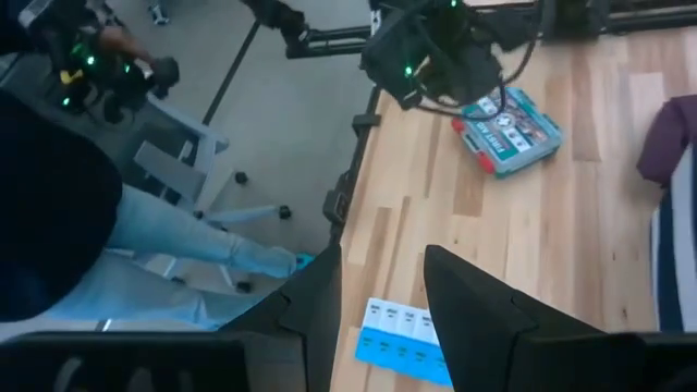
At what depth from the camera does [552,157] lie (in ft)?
1.949

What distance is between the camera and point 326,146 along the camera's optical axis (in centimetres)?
190.6

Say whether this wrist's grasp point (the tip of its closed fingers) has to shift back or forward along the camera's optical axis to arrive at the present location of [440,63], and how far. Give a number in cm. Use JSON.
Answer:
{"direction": "forward", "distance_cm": 29.7}

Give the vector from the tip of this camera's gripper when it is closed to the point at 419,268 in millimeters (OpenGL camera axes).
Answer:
(104, -96, -466)

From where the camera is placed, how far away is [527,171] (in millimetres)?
596

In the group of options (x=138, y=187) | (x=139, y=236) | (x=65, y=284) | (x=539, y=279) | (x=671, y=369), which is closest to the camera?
(x=671, y=369)

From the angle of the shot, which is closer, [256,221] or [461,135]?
[461,135]

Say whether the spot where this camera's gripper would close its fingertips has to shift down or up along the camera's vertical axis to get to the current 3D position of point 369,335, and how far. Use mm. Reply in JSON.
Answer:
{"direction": "down", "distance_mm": 183}

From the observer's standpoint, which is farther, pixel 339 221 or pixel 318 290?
pixel 339 221

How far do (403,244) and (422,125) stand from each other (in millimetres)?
253

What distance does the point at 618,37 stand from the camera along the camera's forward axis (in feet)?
2.183

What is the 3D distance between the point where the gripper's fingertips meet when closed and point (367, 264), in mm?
505

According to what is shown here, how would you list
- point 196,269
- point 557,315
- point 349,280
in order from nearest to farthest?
1. point 557,315
2. point 349,280
3. point 196,269

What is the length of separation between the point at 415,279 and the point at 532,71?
47.1cm

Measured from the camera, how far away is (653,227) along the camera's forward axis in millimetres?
482

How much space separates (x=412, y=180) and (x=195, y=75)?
2.536 m

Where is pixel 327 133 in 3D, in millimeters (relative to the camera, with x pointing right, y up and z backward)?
(-122, 357, -1947)

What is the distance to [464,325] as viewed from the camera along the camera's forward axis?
0.254ft

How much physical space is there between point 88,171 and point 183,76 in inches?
85.95

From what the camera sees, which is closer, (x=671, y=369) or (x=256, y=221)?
(x=671, y=369)

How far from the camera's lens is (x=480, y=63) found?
411 millimetres

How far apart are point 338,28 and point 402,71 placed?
0.617 meters

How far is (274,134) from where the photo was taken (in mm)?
2076

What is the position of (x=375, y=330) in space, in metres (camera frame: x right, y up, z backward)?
(0.038, -0.194, -0.517)

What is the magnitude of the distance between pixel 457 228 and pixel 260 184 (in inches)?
58.82

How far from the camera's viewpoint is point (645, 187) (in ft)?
1.732

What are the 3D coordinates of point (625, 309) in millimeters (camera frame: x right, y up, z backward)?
(368, -149, -466)
